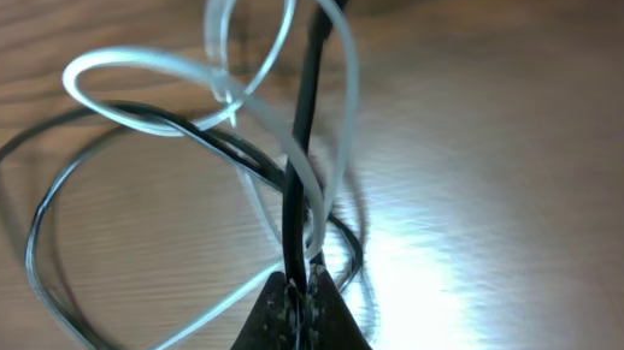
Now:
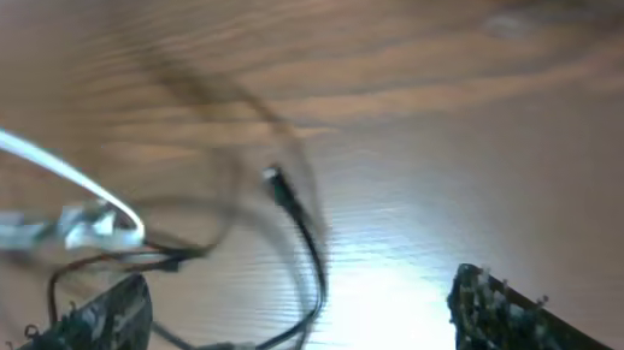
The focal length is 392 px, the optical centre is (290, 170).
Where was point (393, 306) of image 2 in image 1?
[448, 312]
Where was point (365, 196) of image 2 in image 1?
[399, 168]
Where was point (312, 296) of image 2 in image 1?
hidden
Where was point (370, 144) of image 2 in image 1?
[401, 90]
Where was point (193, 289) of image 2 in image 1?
[167, 315]
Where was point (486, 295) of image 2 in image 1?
on the gripper
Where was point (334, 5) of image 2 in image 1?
out of view
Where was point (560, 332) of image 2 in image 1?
on the gripper
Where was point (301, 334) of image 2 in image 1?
out of view
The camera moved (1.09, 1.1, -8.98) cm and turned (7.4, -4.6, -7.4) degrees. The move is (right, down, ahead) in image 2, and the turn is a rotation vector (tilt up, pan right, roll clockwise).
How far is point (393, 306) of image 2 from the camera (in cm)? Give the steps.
Match in image 1: (448, 312)
Lens distortion: small
Corrected for the turn = (448, 312) rotated by (-7.4, 4.6, 7.4) degrees = (472, 403)
Shift in y = 403 - 306 = 97 px
Pixels from centre = 403 - 170 = 233 px
Depth = (focal length * move down - pixels from centre * move ahead) / shift = (392 * 1.1 - 233 * (-8.98)) / 97 = (431.2 - (-2092.34)) / 97 = 2523.54 / 97 = 26.0 cm
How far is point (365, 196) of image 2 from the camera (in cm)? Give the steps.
Match in image 1: (399, 168)
Lens distortion: small
Corrected for the turn = (399, 168) rotated by (-7.4, 4.6, 7.4) degrees = (431, 236)
Shift in x = 431 - 365 = 66 px
Pixels from centre = 431 - 290 = 141 px
Depth = (focal length * move right - pixels from centre * move ahead) / shift = (392 * 1.09 - 141 * (-8.98)) / 66 = (427.28 - (-1266.18)) / 66 = 1693.46 / 66 = 25.7 cm
